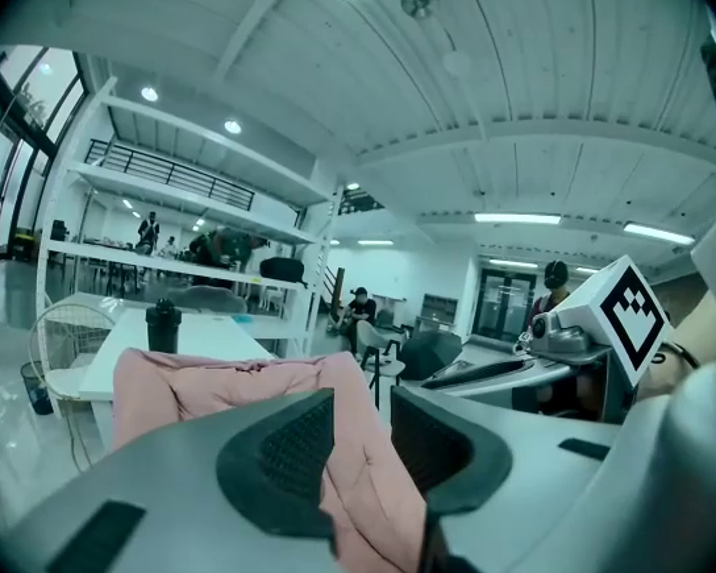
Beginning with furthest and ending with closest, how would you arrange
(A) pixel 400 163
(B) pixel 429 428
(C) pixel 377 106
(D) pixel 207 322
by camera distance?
(A) pixel 400 163 > (C) pixel 377 106 > (D) pixel 207 322 > (B) pixel 429 428

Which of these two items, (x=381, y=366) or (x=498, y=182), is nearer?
(x=381, y=366)

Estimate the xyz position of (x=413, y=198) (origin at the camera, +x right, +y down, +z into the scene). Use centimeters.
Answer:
(100.9, -160.9, 336.6)

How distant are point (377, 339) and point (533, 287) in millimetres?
5300

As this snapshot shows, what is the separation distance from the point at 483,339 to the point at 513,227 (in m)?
3.33

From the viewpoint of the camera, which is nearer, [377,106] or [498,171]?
[377,106]

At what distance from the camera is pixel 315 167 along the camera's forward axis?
2194 mm

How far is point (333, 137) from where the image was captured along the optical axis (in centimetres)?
216.8

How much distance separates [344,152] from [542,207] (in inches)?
122.72

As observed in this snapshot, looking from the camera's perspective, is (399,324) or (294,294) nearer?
(294,294)

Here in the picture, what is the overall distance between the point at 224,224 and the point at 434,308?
4.39 metres

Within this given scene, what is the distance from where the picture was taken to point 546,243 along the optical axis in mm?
3322

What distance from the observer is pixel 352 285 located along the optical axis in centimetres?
540.5

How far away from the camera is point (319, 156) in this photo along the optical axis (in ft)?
7.06

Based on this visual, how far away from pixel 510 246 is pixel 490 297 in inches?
62.54

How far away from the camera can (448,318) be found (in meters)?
4.33

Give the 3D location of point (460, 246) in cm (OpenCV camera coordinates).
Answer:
(241.6, -94.4, 435.8)

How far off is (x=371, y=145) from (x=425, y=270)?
326.4 centimetres

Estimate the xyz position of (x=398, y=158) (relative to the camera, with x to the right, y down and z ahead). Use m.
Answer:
(0.471, -1.531, 2.116)

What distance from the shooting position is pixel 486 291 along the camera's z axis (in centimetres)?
519.8

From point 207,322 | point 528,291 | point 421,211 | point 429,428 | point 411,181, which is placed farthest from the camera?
point 528,291

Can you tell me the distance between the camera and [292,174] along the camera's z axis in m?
1.42

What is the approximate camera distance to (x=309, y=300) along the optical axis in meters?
1.91
